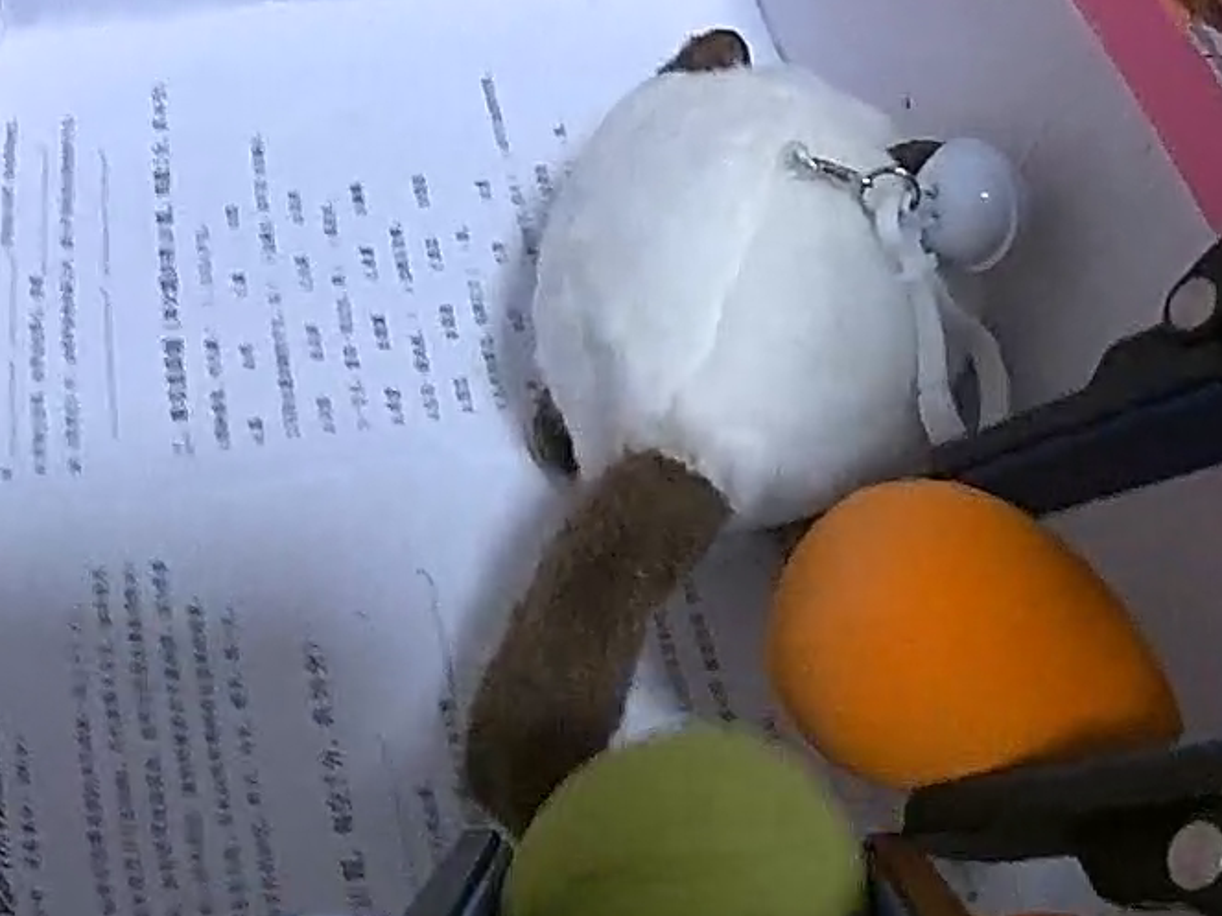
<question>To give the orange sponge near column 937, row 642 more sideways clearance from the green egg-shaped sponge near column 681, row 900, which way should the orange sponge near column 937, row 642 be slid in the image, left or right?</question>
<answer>right</answer>
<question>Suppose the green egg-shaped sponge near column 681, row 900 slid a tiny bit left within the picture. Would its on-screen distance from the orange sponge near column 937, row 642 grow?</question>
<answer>yes</answer>
